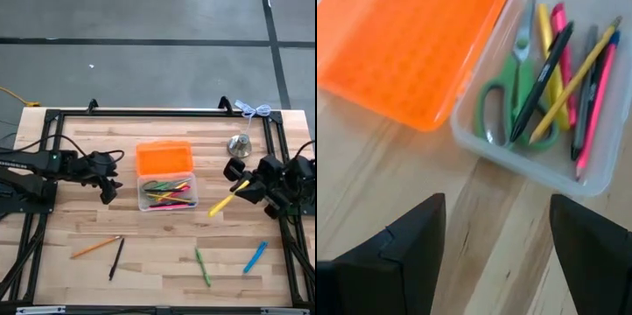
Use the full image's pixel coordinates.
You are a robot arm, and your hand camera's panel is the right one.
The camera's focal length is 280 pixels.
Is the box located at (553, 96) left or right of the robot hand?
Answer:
Pretty sure it's right.
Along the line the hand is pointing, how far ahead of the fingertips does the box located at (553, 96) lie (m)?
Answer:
Approximately 0.166 m.
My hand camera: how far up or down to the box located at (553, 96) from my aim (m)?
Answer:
Jog 0.022 m up.
